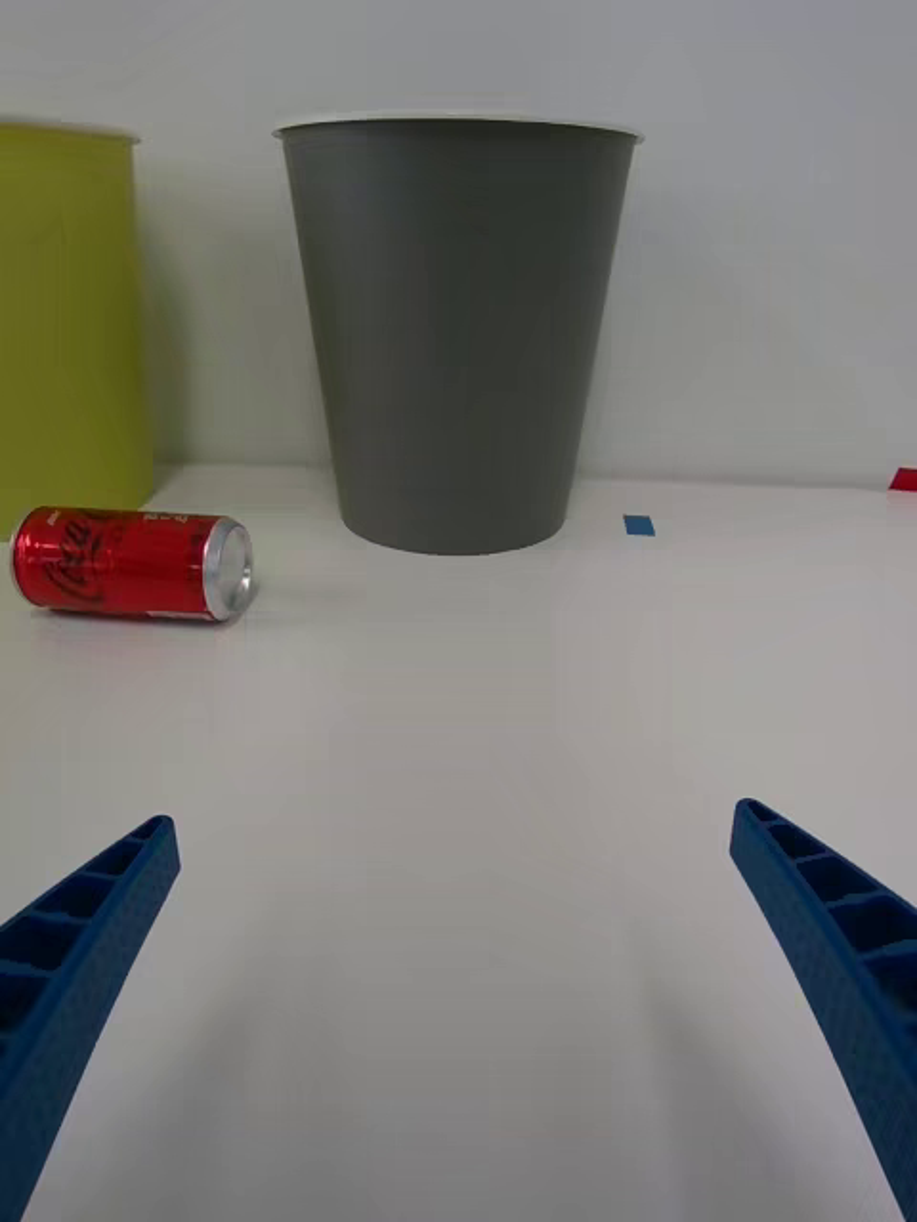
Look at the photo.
1. Edge to edge, how wide is the gray bin? (in centimeters)
16.6
